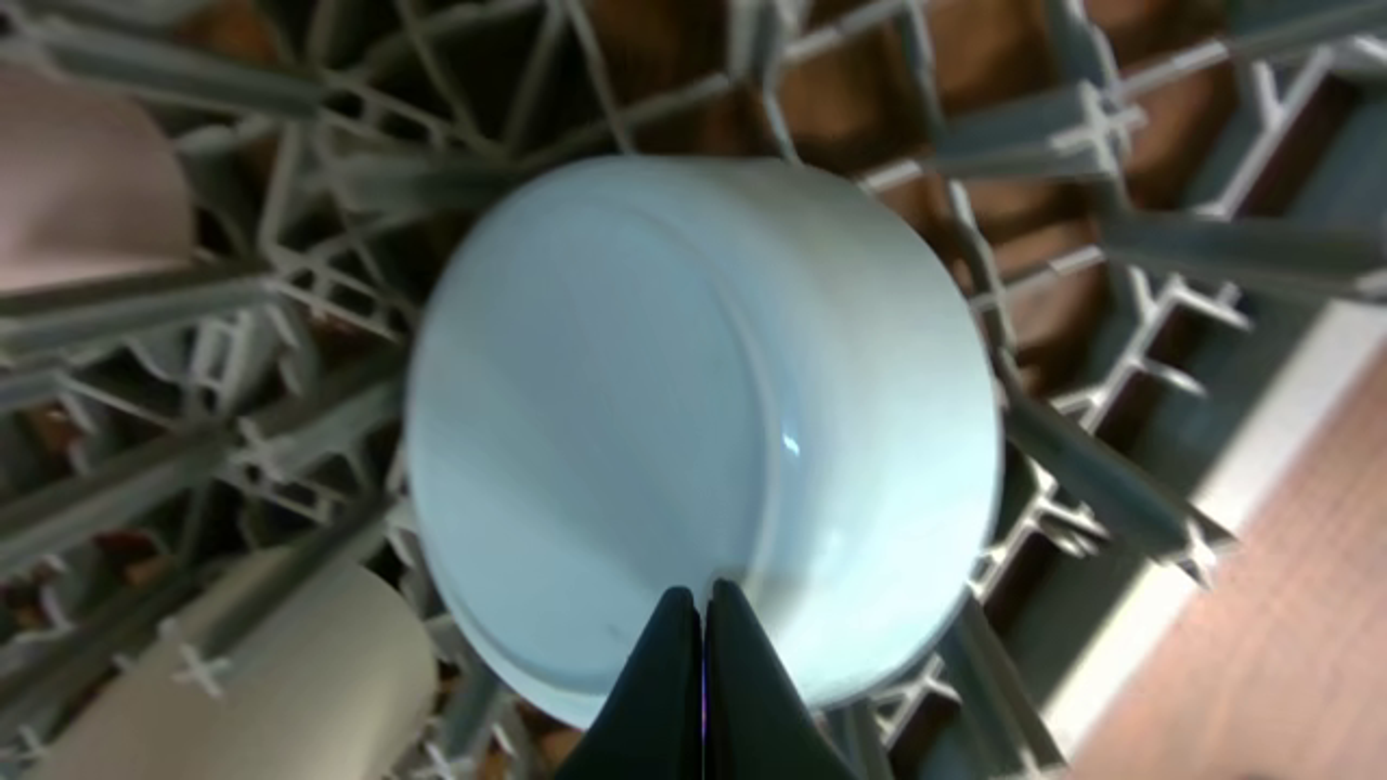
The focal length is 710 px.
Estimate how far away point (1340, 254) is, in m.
0.113
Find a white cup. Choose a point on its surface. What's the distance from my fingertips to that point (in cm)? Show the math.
Where the fingertips would meet: at (685, 645), depth ≈ 9.5 cm
White cup: at (705, 410), depth ≈ 10.4 cm
Ahead = object depth − fingertip depth = 10.4 − 9.5 = 0.9 cm
Right of the fingertips ≈ 0.3 cm
Down from the fingertips ≈ -3.1 cm
Straight-line distance = √(ahead² + right² + down²) = √(0.9² + 0.3² + (-3.1)²) = 3.2 cm
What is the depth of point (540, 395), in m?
0.118
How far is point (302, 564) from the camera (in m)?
0.176
